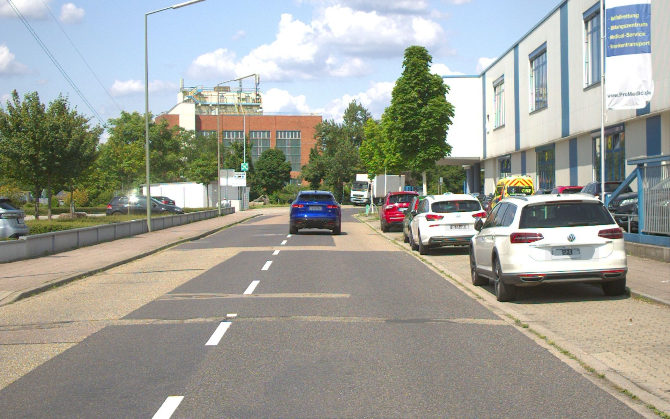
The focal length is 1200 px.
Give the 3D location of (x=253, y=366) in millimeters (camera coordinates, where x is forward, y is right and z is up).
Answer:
(10399, -689, -1387)

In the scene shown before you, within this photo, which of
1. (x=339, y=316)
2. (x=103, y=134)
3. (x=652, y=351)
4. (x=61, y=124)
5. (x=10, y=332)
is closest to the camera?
(x=652, y=351)

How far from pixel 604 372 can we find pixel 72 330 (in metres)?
5.99

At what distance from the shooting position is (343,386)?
9366 millimetres

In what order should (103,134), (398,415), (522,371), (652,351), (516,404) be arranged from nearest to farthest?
(398,415) → (516,404) → (522,371) → (652,351) → (103,134)

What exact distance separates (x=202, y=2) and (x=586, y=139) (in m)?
21.0

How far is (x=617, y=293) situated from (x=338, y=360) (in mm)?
6648

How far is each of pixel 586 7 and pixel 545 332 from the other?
144 feet

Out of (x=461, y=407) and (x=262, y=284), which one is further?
(x=262, y=284)

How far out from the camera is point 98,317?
14.7 meters

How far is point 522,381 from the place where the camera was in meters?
9.85

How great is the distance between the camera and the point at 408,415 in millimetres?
8130

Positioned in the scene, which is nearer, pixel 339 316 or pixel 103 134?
pixel 339 316

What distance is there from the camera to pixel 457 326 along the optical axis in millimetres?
13621

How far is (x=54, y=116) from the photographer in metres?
37.7

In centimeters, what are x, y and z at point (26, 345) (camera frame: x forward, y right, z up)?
(1220, -312, -142)

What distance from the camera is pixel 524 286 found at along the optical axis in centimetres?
1687

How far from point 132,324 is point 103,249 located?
18.3m

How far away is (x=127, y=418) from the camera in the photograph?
8.03 metres

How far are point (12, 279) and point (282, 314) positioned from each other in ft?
26.1

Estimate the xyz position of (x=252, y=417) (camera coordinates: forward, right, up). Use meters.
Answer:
(8.02, -0.54, -1.42)

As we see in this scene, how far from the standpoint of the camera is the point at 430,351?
11.5 metres

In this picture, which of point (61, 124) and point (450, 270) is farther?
point (61, 124)
